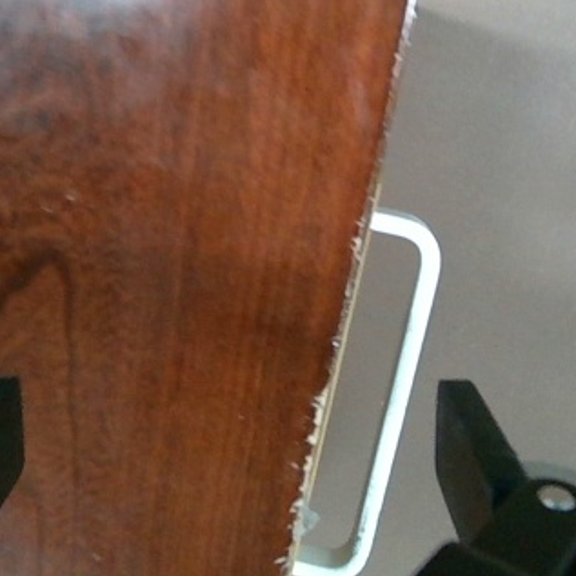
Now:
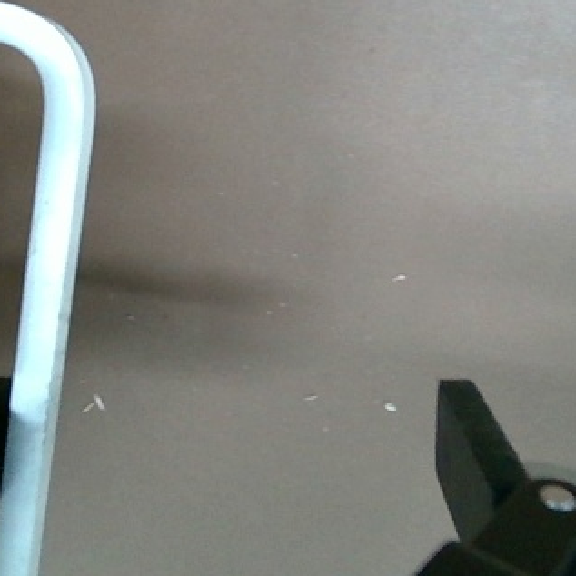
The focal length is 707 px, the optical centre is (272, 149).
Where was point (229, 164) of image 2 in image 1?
[547, 252]
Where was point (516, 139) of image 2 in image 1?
out of view
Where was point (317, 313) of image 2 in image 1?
out of view
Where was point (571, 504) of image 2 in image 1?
on the gripper
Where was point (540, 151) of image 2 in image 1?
out of view
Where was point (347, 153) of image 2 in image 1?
out of view
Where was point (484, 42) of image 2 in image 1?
out of view
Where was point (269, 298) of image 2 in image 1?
[566, 339]
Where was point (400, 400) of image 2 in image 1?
out of view
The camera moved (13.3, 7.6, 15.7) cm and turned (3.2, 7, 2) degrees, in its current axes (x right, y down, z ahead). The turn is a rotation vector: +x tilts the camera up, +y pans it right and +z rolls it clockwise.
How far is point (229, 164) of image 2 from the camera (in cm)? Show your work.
Match in image 1: (547, 252)
Lens distortion: small
Without the rotation = (547, 252) rotated by (-3.2, -7, -2) degrees = (458, 280)
Parallax in x = 458 − 229 = 229 px
Pixels from centre = 458 − 272 = 186 px
Depth = (focal length × move right − pixels from centre × move ahead) / parallax = (707 × 13.3 − 186 × 15.7) / 229 = (9403.1 − 2920.2) / 229 = 6482.9 / 229 = 28.3 cm
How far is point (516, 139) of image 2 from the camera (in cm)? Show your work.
Match in image 1: out of view, so can't triangulate
Depth by eye ≈ 28.0 cm
